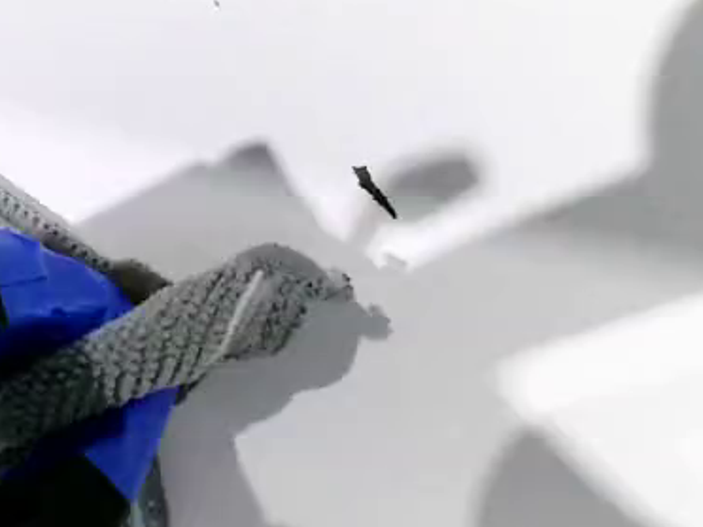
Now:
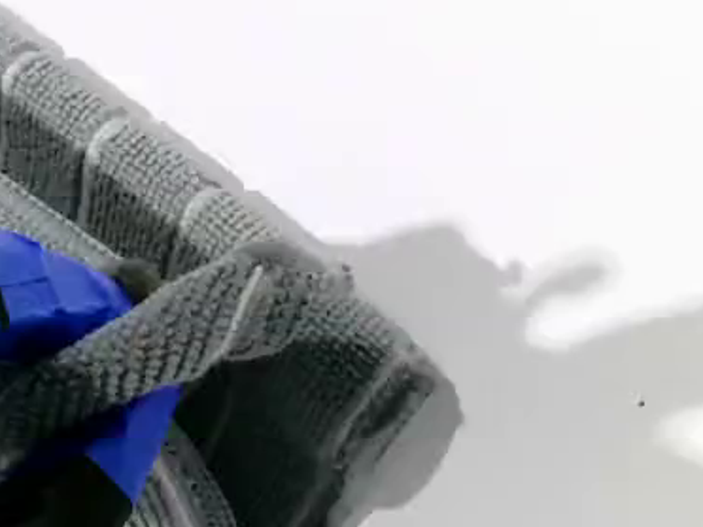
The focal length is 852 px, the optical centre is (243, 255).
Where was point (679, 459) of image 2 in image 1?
out of view
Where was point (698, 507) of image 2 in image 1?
out of view
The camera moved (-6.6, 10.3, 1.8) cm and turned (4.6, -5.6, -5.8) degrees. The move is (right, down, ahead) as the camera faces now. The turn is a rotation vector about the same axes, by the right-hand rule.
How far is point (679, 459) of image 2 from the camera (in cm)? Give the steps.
Match in image 1: out of view, so can't triangulate
Estimated depth ≈ 15.9 cm
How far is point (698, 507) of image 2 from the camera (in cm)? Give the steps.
Match in image 1: out of view, so can't triangulate
Estimated depth ≈ 16.0 cm
